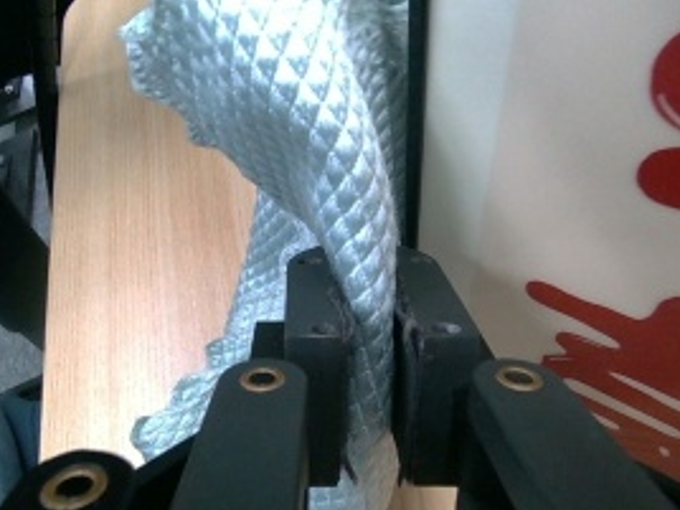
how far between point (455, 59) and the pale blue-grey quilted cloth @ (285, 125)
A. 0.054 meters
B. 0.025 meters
B.
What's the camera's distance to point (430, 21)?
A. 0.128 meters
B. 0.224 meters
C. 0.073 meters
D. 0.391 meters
C.
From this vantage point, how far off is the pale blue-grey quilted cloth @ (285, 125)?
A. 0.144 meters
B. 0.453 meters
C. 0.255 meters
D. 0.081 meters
D.
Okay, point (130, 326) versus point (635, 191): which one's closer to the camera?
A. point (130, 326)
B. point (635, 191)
B.
